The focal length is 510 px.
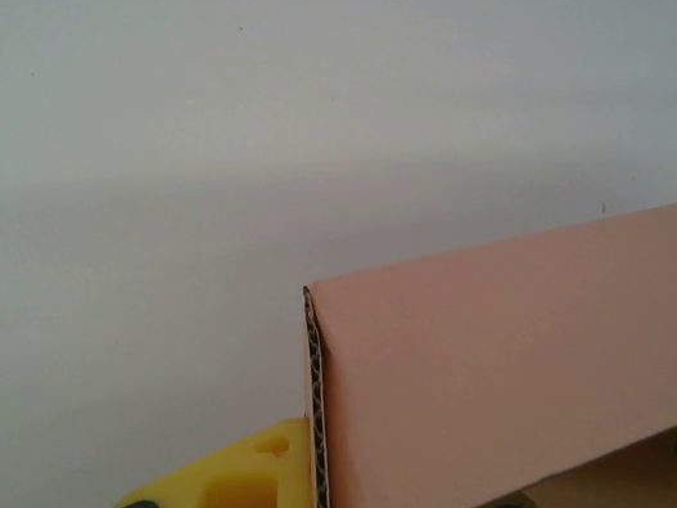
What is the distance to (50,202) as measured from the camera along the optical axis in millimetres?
197

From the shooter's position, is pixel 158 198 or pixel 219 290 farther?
pixel 158 198

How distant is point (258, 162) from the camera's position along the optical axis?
0.231 m

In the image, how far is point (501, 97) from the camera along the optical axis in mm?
302

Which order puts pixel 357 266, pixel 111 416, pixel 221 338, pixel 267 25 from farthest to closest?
pixel 267 25 > pixel 357 266 > pixel 221 338 > pixel 111 416

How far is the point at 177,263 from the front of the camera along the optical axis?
0.191m

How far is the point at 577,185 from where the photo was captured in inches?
10.39

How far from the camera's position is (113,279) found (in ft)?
0.594

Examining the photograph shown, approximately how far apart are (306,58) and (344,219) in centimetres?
12.1

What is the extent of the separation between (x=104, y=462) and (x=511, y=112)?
267mm

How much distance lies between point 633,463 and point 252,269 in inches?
5.82

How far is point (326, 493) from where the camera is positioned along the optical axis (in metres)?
0.068

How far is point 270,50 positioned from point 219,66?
0.034 meters

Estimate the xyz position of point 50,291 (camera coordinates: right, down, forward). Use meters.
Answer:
(-0.102, 0.013, 0.174)

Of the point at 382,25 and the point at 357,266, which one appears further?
the point at 382,25

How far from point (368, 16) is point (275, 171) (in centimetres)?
16.4

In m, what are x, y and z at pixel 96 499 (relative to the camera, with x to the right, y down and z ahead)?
(-0.068, 0.069, 0.138)

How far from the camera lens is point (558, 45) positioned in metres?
0.355

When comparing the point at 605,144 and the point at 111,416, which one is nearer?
the point at 111,416

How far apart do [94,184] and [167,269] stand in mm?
54

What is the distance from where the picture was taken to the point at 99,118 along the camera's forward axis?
230 mm

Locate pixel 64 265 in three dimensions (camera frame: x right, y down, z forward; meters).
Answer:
(-0.100, 0.004, 0.181)

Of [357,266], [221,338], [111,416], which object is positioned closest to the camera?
[111,416]
